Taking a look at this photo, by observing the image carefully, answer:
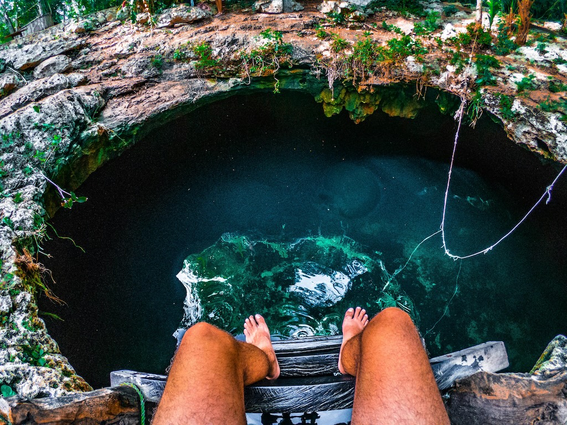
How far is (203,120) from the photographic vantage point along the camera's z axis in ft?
10.3

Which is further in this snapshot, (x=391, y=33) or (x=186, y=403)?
(x=391, y=33)

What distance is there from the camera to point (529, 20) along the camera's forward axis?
2.66m

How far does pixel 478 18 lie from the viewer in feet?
9.65

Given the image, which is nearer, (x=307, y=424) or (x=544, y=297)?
(x=307, y=424)

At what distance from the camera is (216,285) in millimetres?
2982

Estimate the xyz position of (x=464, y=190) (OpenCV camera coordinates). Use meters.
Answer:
(1.81, -0.22, 3.22)

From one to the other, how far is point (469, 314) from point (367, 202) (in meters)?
1.35

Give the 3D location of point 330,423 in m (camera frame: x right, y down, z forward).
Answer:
(0.26, 1.18, 1.81)

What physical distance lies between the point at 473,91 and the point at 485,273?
5.32 ft

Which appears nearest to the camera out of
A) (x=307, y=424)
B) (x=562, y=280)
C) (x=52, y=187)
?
(x=307, y=424)

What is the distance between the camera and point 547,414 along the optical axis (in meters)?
1.45

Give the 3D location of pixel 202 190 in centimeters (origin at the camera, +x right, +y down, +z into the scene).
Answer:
(-79, -22, 315)

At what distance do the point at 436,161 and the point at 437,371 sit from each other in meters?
2.18

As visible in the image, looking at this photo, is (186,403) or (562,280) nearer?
(186,403)

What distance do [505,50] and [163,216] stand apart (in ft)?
11.0

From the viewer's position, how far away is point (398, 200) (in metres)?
3.28

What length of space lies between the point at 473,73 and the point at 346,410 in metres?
2.74

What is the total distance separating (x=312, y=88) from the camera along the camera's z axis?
3.19 m

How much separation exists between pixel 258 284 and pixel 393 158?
1.89m

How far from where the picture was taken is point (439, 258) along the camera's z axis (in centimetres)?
309

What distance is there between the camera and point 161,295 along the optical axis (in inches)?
111

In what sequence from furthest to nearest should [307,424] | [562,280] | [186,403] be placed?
[562,280]
[307,424]
[186,403]
